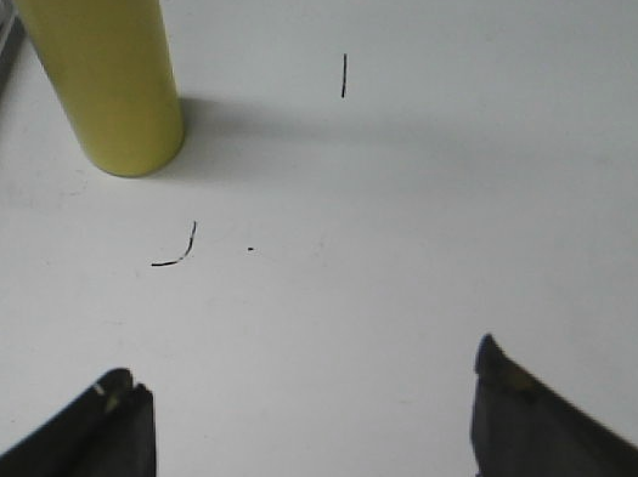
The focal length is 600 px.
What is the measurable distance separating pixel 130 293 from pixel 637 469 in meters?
0.290

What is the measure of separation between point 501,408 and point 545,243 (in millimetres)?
283

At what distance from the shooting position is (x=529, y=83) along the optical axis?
420mm

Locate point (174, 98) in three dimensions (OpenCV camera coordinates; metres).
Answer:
(-0.082, -0.079, 0.339)

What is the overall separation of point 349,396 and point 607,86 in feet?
0.930

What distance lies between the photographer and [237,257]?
34.3cm

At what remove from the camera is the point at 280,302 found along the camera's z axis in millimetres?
332

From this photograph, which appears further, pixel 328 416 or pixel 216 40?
pixel 216 40

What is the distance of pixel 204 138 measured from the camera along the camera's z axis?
37.7cm

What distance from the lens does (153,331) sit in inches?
12.56

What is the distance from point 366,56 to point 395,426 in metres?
0.249

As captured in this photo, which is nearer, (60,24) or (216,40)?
(60,24)

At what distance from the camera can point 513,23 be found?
444 millimetres

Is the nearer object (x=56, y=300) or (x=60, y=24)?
(x=60, y=24)

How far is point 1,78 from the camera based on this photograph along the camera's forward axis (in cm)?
38.2

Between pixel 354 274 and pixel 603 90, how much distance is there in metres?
0.227

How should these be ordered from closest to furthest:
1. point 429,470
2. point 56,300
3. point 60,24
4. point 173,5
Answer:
point 60,24 → point 429,470 → point 56,300 → point 173,5

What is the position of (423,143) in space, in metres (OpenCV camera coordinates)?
(0.067, -0.061, 0.390)

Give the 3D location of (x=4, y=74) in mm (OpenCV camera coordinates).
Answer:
(-203, -106, 384)

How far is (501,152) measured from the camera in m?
0.391

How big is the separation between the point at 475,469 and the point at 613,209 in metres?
0.184

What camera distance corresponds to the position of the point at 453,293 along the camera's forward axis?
344 millimetres

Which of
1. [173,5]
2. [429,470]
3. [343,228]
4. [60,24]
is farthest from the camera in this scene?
[173,5]
